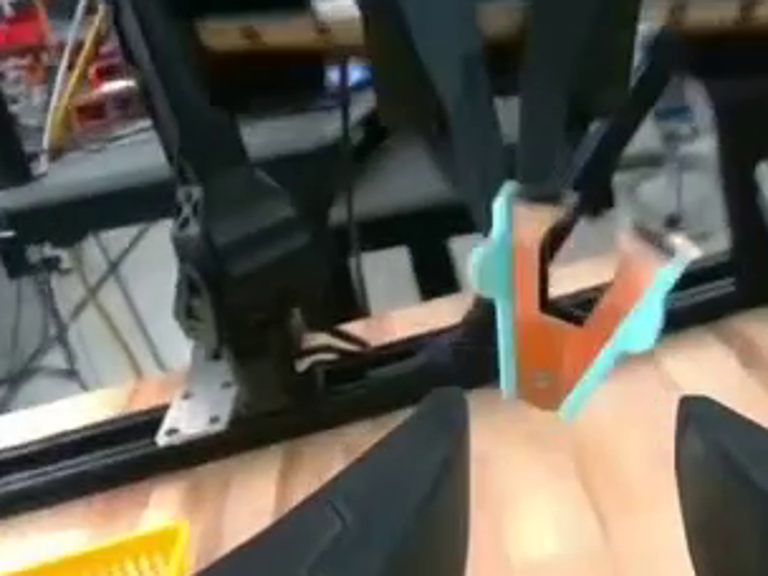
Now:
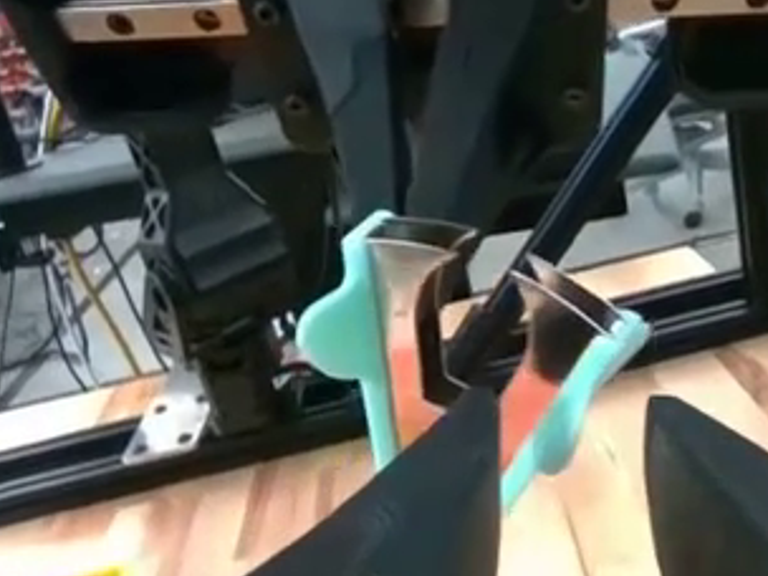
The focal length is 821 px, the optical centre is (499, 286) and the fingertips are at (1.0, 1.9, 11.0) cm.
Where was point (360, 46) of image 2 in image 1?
[466, 59]
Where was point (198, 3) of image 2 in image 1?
[316, 19]
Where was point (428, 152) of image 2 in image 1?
[525, 138]
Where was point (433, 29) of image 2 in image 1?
[513, 43]
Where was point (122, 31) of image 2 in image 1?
[253, 42]
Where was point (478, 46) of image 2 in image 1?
[551, 59]
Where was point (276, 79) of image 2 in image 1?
[375, 81]
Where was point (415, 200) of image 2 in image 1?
[524, 173]
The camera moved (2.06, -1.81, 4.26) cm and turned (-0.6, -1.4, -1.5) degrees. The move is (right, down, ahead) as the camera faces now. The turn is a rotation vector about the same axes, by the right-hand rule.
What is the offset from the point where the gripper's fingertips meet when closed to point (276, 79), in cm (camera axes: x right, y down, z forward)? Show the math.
Match in image 1: (375, 81)
Lens distortion: small
Without the rotation = (375, 81) rotated by (0.6, 1.4, 1.5) degrees = (401, 70)
Disparity in x = 401 - 276 = 125 px
Pixels from centre = 401 - 499 = -98 px
Depth = (focal length × move right - pixels from centre × move ahead) / disparity = (821 × 2.06 - (-98) × 4.26) / 125 = (1691.26 - (-417.48)) / 125 = 2108.74 / 125 = 16.9 cm
Right of the camera = (x - centre x) × depth / focal length = (276 - 499) × 16.9 / 821 = -4.6 cm
Down from the camera = (y - centre y) × depth / focal length = (79 - 286) × 16.9 / 821 = -4.3 cm
Offset = (right, down, depth) - fingertips = (-4.6, -4.3, 16.9) - (1.0, 1.9, 11.0) = (-5.6, -6.2, 5.9) cm
Would the fingertips close on that exact spot? no
